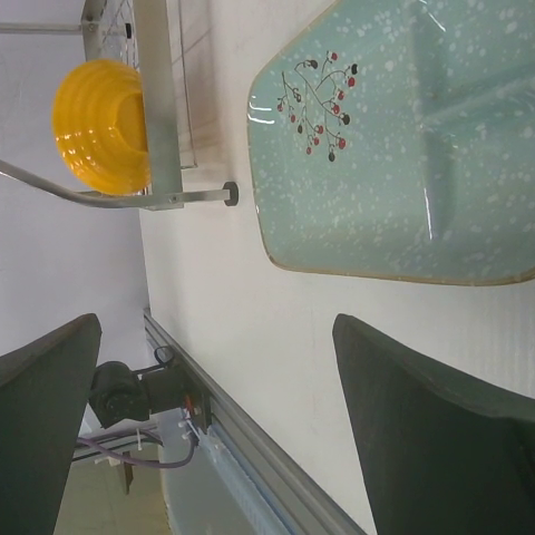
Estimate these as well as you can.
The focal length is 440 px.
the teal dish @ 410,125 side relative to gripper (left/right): right
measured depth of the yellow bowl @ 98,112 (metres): 0.377
